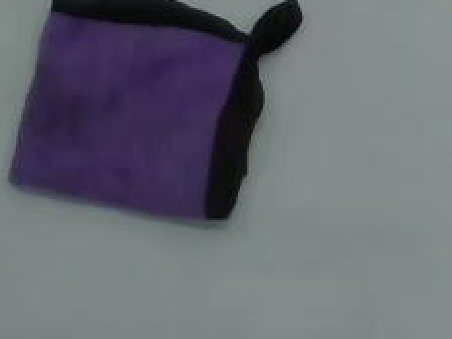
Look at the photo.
**The rag: how wide?
[a] 1 inch
[b] 9 inches
[c] 5 inches
[d] 2 inches**
c

